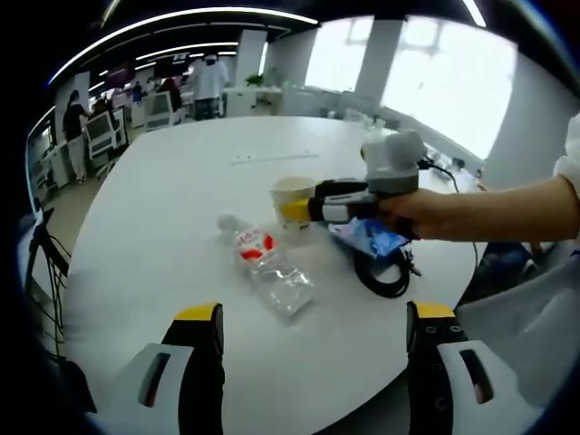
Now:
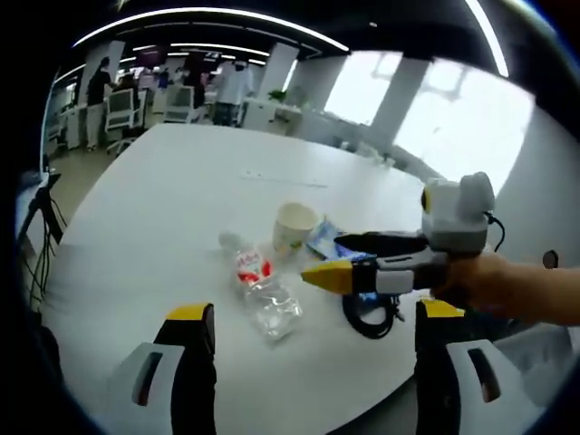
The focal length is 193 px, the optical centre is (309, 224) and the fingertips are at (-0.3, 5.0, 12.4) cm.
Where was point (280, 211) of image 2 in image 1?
[275, 187]
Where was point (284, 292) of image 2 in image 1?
[290, 263]
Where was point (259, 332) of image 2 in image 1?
[272, 310]
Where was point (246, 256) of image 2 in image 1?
[246, 234]
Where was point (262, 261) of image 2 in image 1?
[263, 236]
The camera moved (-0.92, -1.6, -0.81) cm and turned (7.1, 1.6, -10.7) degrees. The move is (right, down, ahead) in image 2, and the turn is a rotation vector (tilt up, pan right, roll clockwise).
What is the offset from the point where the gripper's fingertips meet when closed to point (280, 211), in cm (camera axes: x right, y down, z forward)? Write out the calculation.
Match in image 1: (275, 187)
Lens distortion: small
Without the rotation = (275, 187) rotated by (-7.1, -1.6, 10.7) degrees = (275, 205)
Shift in y = 205 − 211 = -6 px, too small to triangulate
Depth by eye ≈ 30.4 cm
Right of the camera = (x − centre x) × depth / focal length = (280 − 309) × 30.4 / 193 = -4.6 cm
Down from the camera = (y − centre y) × depth / focal length = (211 − 224) × 30.4 / 193 = -2.0 cm
Offset = (right, down, depth) − fingertips = (-4.6, -2.0, 30.4) − (-0.3, 5.0, 12.4) = (-4.3, -7.0, 18.0) cm
Between the fingers? no
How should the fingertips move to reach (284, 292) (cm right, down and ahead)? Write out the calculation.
Match in image 1: (290, 263)
Lens distortion: too large to triangulate
Depth by eye ≈ 22.9 cm
Right of the camera ≈ -3.2 cm
Down from the camera ≈ 8.5 cm
Offset = (right, down, depth) − fingertips = (-3.2, 8.5, 22.9) − (-0.3, 5.0, 12.4) = (-2.9, 3.5, 10.5) cm
Between the fingers? no
